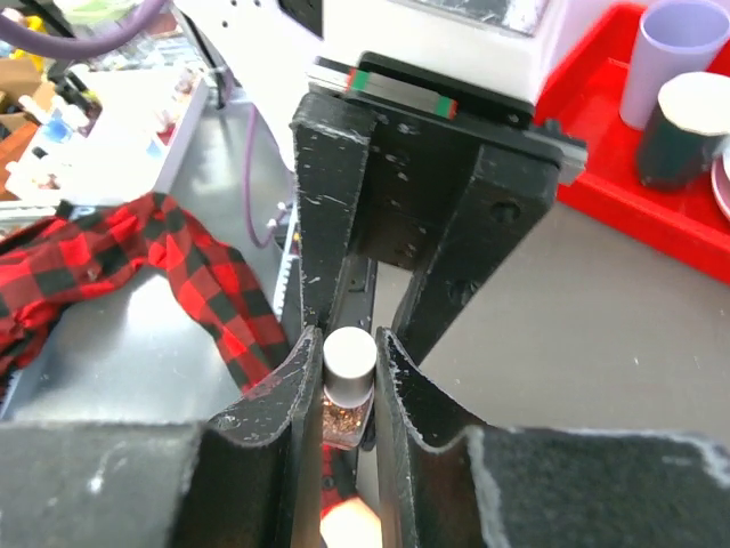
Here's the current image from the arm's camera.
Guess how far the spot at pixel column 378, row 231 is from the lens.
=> Around 0.174m.
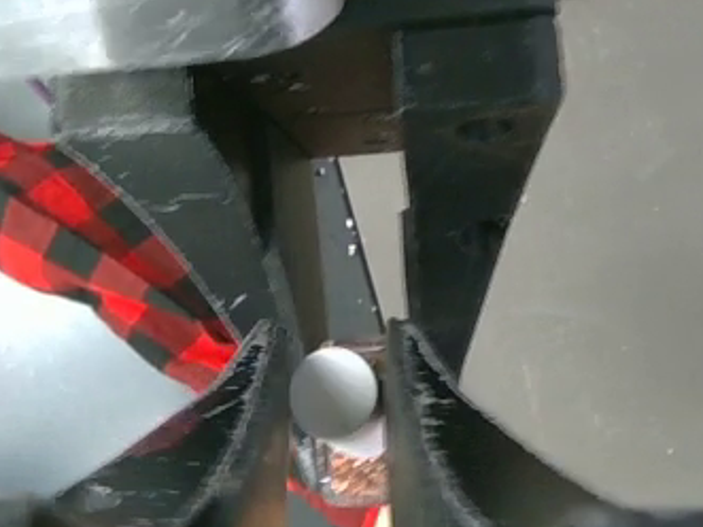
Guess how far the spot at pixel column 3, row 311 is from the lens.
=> Around 0.616m.
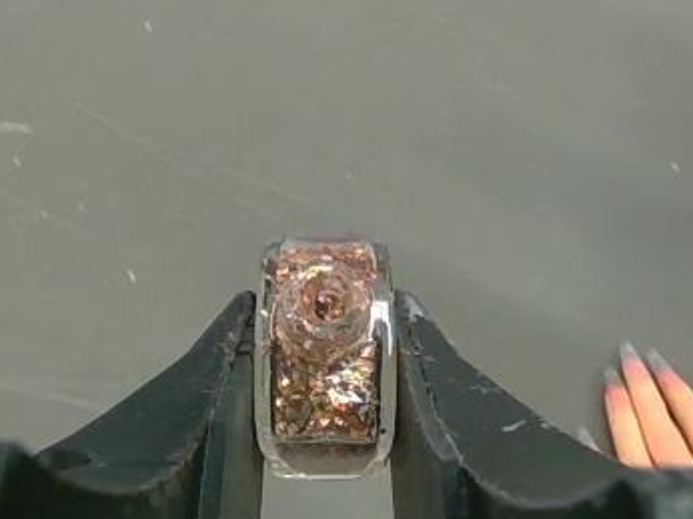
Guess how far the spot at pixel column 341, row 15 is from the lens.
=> Around 0.534m.
